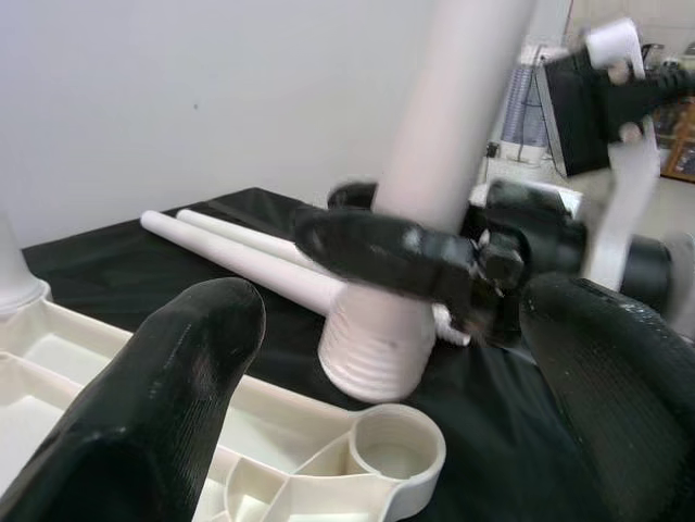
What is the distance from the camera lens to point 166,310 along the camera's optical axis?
0.076m

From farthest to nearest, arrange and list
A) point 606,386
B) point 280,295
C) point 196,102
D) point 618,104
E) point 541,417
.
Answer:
point 196,102 → point 280,295 → point 541,417 → point 618,104 → point 606,386

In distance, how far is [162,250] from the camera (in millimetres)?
512

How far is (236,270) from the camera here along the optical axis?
457 millimetres

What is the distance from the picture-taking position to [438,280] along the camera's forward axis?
143 mm

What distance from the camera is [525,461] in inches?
10.76

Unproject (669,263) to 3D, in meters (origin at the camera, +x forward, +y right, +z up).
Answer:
(0.154, 0.112, -0.001)

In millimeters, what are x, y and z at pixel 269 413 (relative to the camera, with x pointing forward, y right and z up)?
(266, -49, -92)

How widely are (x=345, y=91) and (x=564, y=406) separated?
0.829m

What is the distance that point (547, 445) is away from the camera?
0.937 feet

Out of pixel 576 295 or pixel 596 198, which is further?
pixel 596 198

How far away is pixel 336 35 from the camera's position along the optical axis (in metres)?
0.796

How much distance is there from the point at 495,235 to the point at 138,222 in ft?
1.784

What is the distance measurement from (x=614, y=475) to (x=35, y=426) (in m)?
0.298

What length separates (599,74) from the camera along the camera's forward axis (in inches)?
5.54

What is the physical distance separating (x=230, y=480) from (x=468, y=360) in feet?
0.710

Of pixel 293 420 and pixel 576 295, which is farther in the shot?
pixel 293 420

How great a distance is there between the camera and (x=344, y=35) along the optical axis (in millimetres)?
806

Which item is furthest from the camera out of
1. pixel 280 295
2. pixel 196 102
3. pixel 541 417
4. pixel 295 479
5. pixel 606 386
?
pixel 196 102

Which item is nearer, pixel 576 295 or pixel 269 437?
pixel 576 295

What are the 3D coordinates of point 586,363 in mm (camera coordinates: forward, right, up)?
(77, 41, -18)

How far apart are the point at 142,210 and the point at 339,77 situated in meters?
0.429
